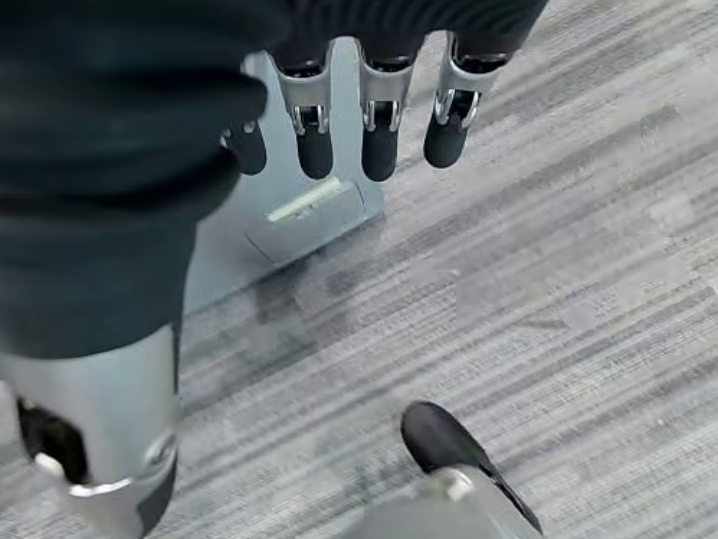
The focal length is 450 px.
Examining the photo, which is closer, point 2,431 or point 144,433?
point 144,433

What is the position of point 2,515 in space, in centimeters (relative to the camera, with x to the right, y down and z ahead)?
(-45.1, 31.0, 54.8)

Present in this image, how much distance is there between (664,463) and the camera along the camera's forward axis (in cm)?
49.0

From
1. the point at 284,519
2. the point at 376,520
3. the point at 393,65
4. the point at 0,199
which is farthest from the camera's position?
the point at 284,519

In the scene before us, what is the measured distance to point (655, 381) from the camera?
51.3 centimetres

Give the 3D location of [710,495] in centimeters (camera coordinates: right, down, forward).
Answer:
(36.3, 23.4, 47.7)

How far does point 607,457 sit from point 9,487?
0.721 meters

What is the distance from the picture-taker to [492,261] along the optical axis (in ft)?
1.895

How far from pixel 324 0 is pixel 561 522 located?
56.3 cm

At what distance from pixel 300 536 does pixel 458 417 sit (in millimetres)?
223

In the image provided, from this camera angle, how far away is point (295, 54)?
0.387 ft

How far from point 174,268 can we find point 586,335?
0.555m

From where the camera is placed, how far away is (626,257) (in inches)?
21.96

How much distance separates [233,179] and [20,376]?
0.148ft

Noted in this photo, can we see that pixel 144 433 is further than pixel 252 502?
No

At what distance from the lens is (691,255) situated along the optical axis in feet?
1.799

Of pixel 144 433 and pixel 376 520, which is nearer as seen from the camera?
pixel 144 433

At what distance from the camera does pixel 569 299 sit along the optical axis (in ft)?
1.808

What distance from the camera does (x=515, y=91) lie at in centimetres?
65.0

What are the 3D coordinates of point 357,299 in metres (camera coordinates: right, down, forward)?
(-0.002, 0.038, 0.582)

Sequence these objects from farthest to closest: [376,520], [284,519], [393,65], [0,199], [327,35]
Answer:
[284,519], [376,520], [393,65], [327,35], [0,199]

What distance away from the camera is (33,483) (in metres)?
0.553

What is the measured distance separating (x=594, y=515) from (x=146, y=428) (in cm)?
54.8
